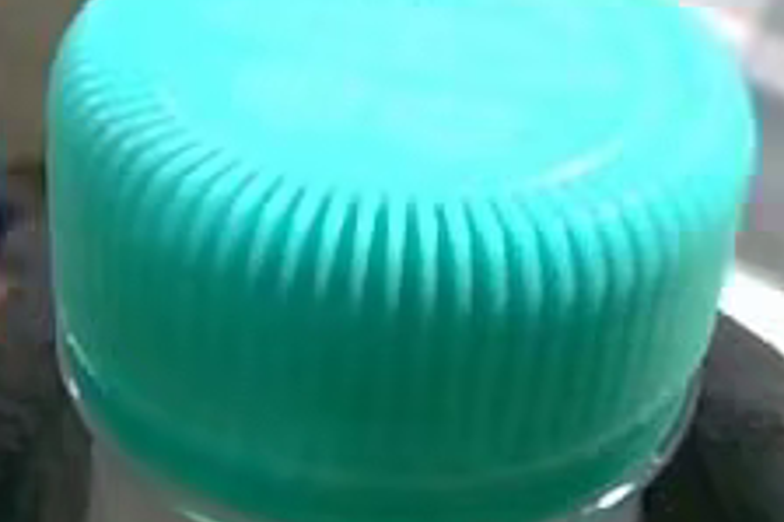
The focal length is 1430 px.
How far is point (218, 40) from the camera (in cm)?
7.0
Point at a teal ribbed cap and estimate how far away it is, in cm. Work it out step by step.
Position in the image: (407, 173)
Opposite edges: (50, 224), (736, 224)
Size in the image = 736 − 50 = 686 px
True size ≈ 3.2 cm
Distance = focal length × true size ÷ size in the image = 1430 × 3.2 ÷ 686 = 6.7 cm
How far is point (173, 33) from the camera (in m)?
0.07
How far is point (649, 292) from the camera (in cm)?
6.2
